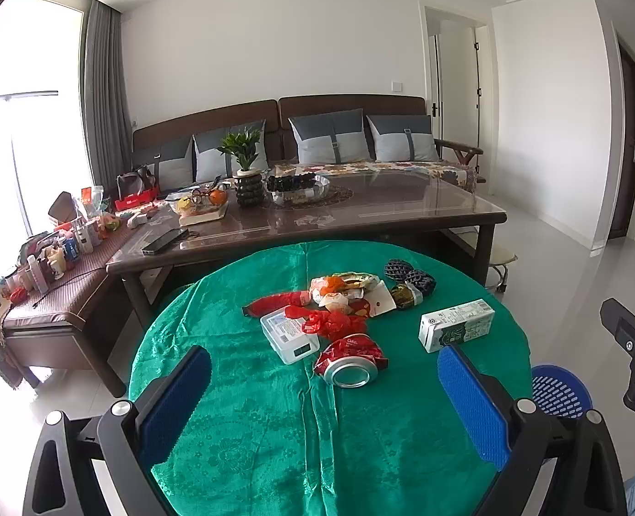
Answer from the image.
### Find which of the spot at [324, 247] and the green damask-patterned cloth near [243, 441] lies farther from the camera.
spot at [324, 247]

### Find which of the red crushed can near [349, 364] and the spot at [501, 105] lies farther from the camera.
spot at [501, 105]

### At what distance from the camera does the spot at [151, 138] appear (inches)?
75.2

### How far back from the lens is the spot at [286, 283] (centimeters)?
56.9

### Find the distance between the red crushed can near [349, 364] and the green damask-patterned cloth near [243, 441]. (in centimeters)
15.8

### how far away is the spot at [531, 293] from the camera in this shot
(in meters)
1.133

